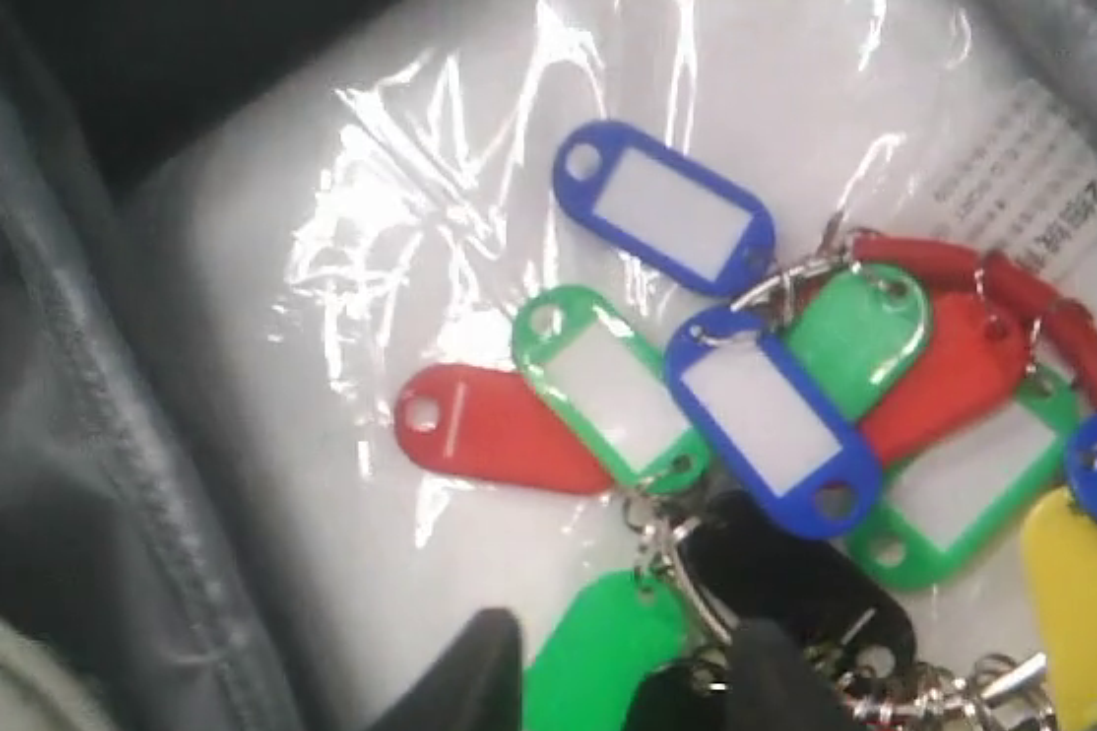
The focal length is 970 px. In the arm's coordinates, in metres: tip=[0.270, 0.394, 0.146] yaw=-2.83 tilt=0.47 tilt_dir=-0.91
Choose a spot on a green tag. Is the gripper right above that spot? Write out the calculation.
Green tag: pixel (589, 690)
Spot straight below the gripper: (667, 636)
Error right in the image: about -0.014 m
Error up in the image: about -0.009 m
Image right, in the arm's axes = (cos(yaw), sin(yaw)) = (cos(-2.83), sin(-2.83)) = (-0.952, -0.307)
Image up, in the arm's axes = (-sin(yaw), cos(yaw)) = (0.307, -0.952)
Move = error right * image right + error up * image up = -0.014 * (-0.952, -0.307) + (-0.009) * (0.307, -0.952) = (0.011, 0.013) m
Target = tip + move = (0.270, 0.394) + (0.011, 0.013) = (0.281, 0.407) m
Length of the move = sqrt(0.011^2 + 0.013^2) = 0.017 m
Lined up (within 0.02 m)? 0.017 < 0.02, so yes
